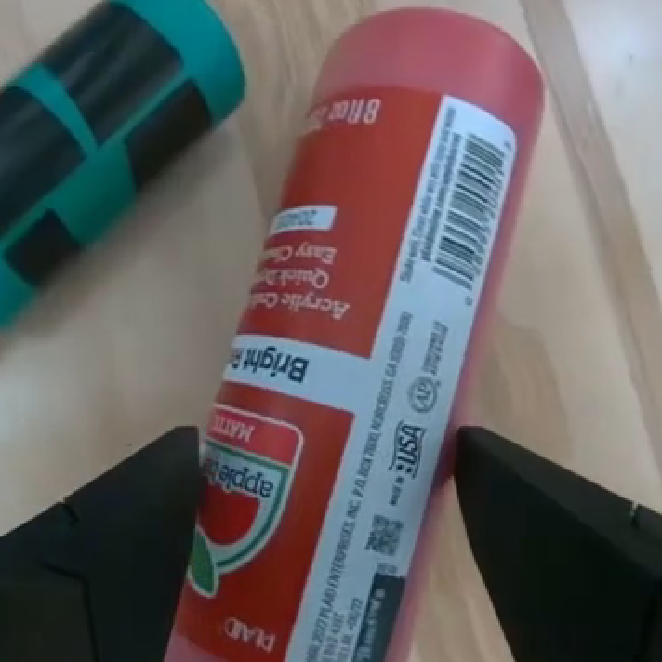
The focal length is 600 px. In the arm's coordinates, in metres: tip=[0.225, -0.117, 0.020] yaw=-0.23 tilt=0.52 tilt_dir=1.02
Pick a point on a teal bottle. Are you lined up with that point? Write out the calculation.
Teal bottle: pixel (23, 186)
Going straight down, the gripper lands at: (340, 445)
Gap right in the picture ≈ -0.057 m
Gap up in the picture ≈ 0.045 m
Picture right, in the arm's axes = (cos(yaw), sin(yaw)) = (cos(-0.23), sin(-0.23)) = (0.974, -0.228)
Picture up, in the arm's axes = (-sin(yaw), cos(yaw)) = (0.228, 0.974)
Move = gap right · picture right + gap up · picture up = -0.057 · (0.974, -0.228) + 0.045 · (0.228, 0.974) = (-0.045, 0.057) m
New position = tip + move = (0.225, -0.117) + (-0.045, 0.057) = (0.180, -0.060) m
Length of the move = √((-0.045)² + 0.057²) = 0.073 m
Lined up (within 0.02 m)? 0.073 ≥ 0.02, so no
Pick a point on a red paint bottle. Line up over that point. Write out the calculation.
Red paint bottle: pixel (374, 317)
Going straight down, the gripper lands at: (340, 445)
Gap right in the picture ≈ 0.001 m
Gap up in the picture ≈ 0.021 m
Picture right, in the arm's axes = (cos(yaw), sin(yaw)) = (cos(-0.23), sin(-0.23)) = (0.974, -0.228)
Picture up, in the arm's axes = (-sin(yaw), cos(yaw)) = (0.228, 0.974)
Move = gap right · picture right + gap up · picture up = 0.001 · (0.974, -0.228) + 0.021 · (0.228, 0.974) = (0.006, 0.020) m
New position = tip + move = (0.225, -0.117) + (0.006, 0.020) = (0.231, -0.097) m
Length of the move = √(0.006² + 0.020²) = 0.021 m
Lined up before the move (within 0.02 m)? 0.021 ≥ 0.02, so no
